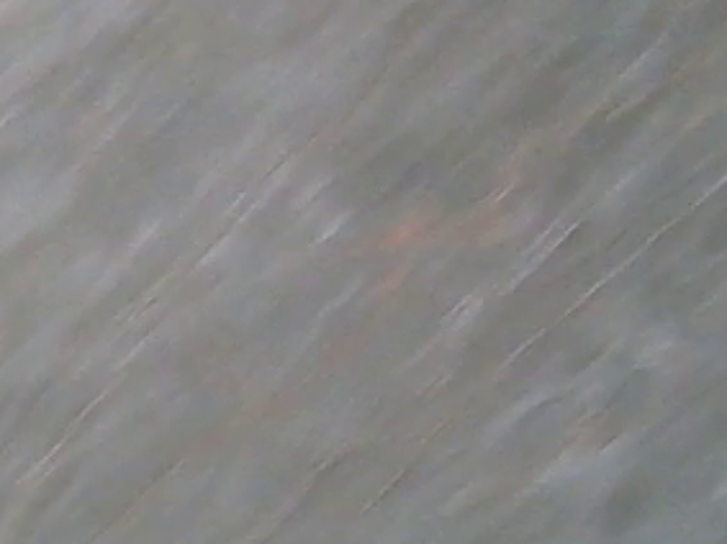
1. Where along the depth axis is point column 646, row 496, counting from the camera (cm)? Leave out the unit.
24.9
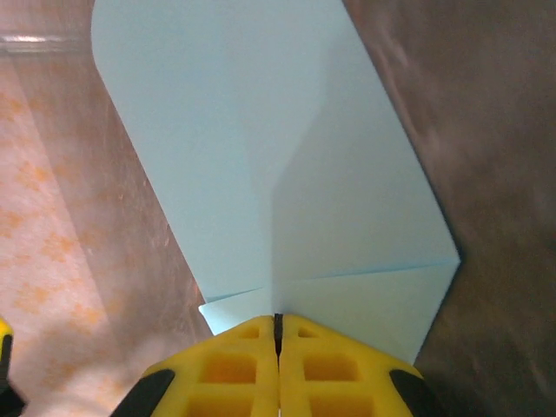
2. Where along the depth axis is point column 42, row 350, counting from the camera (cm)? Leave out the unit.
57.2
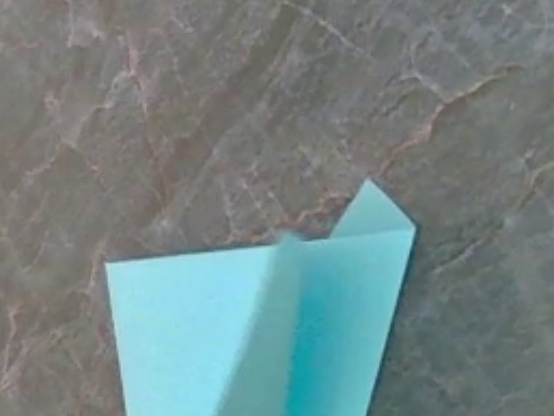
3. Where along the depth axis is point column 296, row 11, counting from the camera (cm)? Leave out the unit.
15.8
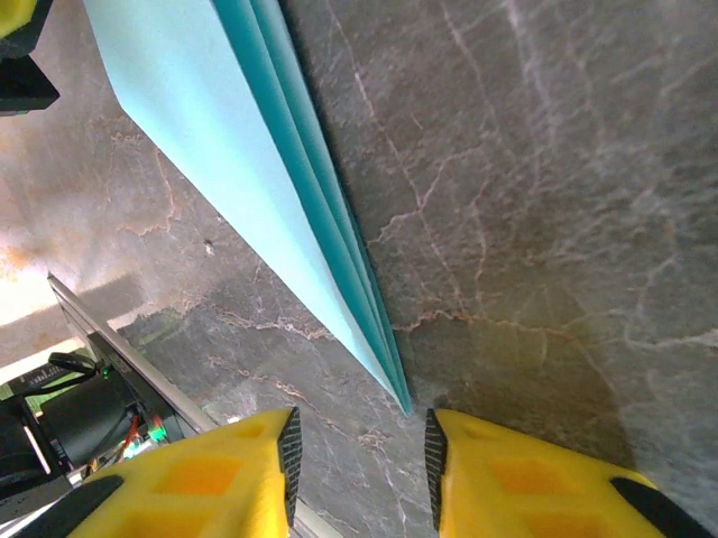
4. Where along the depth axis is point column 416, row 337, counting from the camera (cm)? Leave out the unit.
8.7
